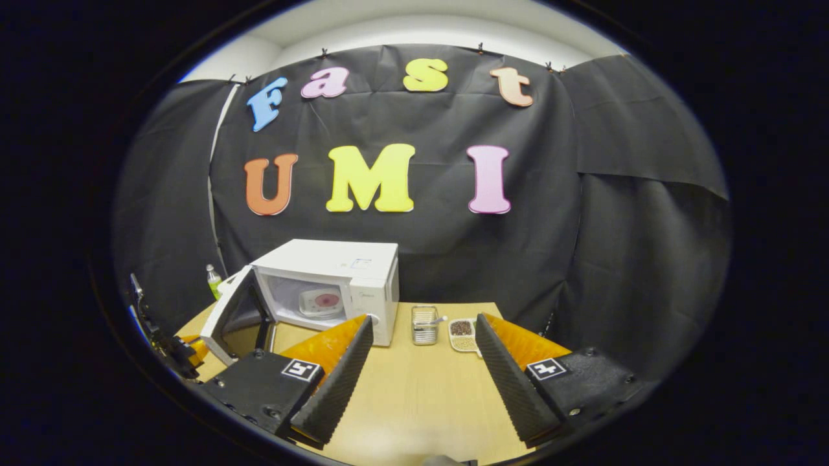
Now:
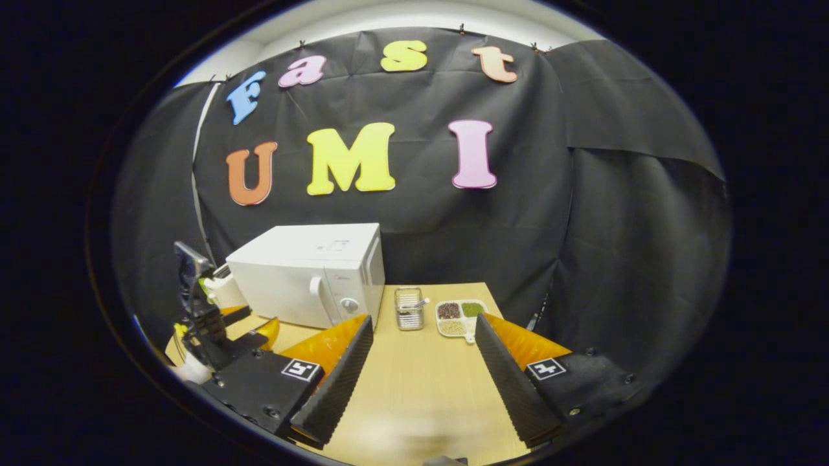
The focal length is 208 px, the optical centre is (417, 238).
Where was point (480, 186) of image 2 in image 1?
[494, 211]
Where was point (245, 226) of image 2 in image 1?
[261, 236]
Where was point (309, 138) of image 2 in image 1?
[331, 154]
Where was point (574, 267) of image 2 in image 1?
[579, 288]
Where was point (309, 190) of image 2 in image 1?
[329, 206]
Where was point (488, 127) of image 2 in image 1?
[504, 153]
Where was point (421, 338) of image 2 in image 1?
[434, 352]
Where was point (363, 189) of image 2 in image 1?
[382, 210]
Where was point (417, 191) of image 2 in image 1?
[434, 214]
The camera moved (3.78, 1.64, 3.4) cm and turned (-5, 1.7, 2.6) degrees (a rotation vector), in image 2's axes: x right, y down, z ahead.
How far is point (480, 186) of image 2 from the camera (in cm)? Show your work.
Match in image 1: (494, 211)
Lens distortion: too large to triangulate
Depth by eye ≈ 72.6 cm
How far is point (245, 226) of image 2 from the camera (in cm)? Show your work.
Match in image 1: (261, 236)
Lens distortion: too large to triangulate
Depth by eye ≈ 72.3 cm
